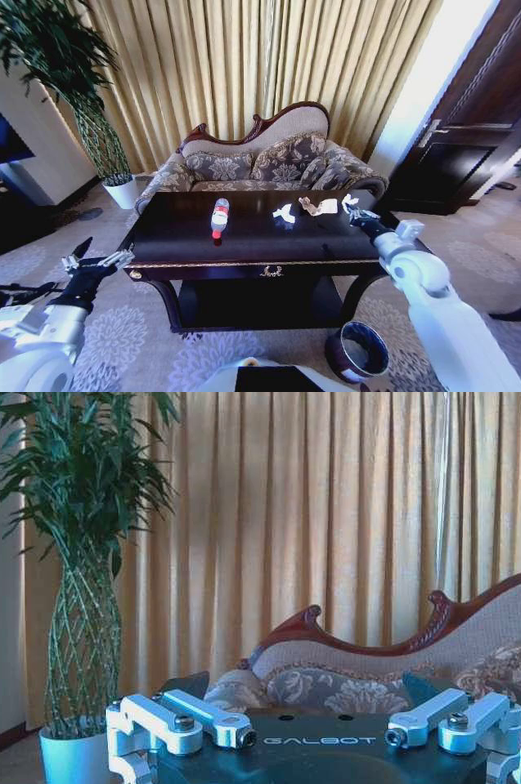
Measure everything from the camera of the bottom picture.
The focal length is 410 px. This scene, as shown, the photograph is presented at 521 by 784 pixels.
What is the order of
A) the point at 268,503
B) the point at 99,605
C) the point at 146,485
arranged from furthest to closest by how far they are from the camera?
the point at 268,503 > the point at 146,485 > the point at 99,605

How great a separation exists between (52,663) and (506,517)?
8.091ft

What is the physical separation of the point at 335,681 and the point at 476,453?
5.339 feet

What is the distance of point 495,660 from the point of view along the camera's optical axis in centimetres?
154.0

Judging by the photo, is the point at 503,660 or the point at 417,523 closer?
the point at 503,660

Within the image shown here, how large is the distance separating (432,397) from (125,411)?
166.9 cm

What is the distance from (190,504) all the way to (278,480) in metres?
0.549

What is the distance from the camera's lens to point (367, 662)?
1.760 m

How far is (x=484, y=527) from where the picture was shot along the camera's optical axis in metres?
2.273

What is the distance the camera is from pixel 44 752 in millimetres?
1768

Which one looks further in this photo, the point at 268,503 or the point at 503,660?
the point at 268,503

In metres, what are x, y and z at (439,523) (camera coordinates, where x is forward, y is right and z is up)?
(2.270, 1.025, 0.368)

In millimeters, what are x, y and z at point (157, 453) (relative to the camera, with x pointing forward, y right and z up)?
(2444, -607, 792)

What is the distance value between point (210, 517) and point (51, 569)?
104.9cm

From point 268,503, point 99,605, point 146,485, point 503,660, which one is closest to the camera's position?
point 503,660

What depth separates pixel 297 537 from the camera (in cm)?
240.3

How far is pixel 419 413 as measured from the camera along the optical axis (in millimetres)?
2268

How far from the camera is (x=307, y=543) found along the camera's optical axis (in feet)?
7.879

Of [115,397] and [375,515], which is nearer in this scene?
[115,397]

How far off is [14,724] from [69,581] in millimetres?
1327

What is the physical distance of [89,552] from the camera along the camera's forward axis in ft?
6.041

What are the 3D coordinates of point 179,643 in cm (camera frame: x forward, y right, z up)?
(250.3, -48.7, -33.2)

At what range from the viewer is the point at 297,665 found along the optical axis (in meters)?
1.662
